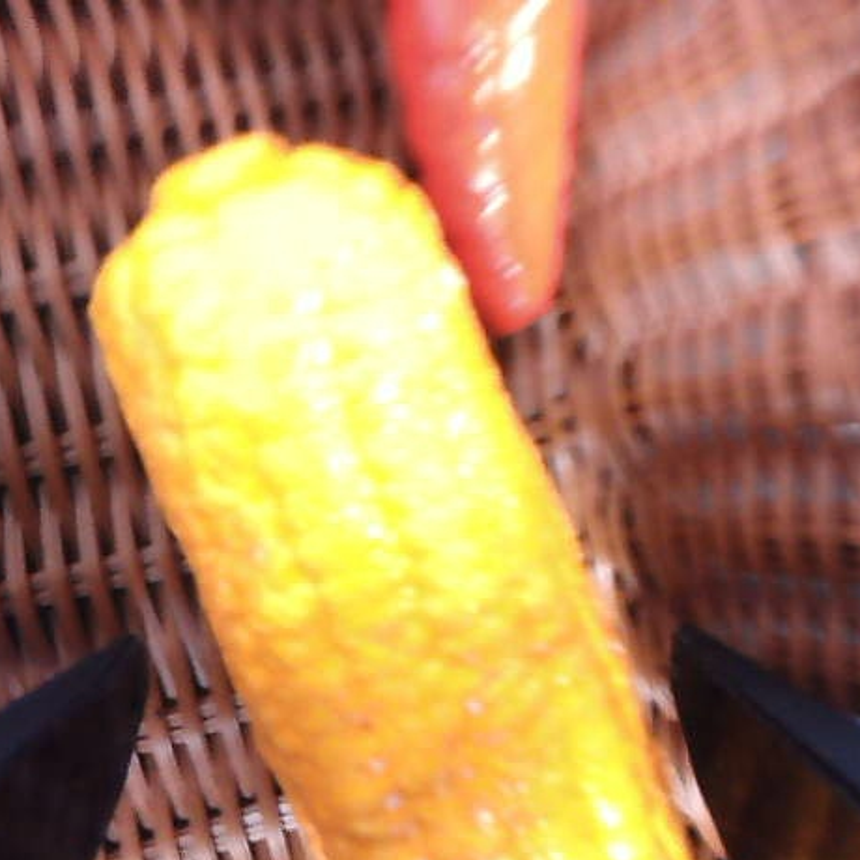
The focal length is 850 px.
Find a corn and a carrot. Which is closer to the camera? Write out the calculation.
Corn: pixel (378, 563), depth ≈ 9.1 cm
Carrot: pixel (494, 131), depth ≈ 11.4 cm
Depths: 9.1 < 11.4
Closer to the camera: corn
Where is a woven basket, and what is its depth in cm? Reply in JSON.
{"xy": [733, 376], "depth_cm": 11.6}
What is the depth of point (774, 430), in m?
0.113
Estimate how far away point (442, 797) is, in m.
0.096
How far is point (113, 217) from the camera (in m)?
0.136
